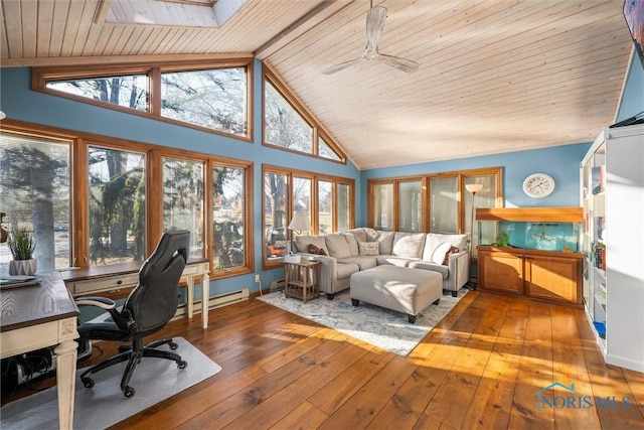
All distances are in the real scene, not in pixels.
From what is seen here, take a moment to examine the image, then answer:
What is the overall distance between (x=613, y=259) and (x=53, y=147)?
5.36 m

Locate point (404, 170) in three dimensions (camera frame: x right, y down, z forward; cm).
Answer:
(183, -99, 604)

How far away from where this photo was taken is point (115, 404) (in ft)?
6.09

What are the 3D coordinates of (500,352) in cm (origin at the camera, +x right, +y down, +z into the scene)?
(168, 129, 253)

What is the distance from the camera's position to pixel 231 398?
6.31ft

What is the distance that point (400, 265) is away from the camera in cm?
476

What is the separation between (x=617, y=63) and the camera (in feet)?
9.61

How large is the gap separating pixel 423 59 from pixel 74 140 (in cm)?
414

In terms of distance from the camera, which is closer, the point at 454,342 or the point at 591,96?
the point at 454,342

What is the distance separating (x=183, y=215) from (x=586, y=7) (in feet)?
16.0

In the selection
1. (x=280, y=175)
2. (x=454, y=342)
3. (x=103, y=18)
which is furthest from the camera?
(x=280, y=175)

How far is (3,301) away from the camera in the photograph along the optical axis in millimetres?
1577

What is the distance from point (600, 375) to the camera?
218 cm

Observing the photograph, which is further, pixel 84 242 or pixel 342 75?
pixel 342 75

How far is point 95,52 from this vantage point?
108 inches

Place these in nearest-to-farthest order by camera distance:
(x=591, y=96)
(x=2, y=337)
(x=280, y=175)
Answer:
(x=2, y=337) → (x=591, y=96) → (x=280, y=175)

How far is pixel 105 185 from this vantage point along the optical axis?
3010 mm

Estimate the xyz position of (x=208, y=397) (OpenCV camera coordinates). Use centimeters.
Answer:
(-81, 131, 193)

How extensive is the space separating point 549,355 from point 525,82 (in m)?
3.16

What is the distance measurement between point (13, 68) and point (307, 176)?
388cm

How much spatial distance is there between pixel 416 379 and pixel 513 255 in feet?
10.2

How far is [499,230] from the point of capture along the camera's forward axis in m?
4.80

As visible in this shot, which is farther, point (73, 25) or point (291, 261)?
point (291, 261)
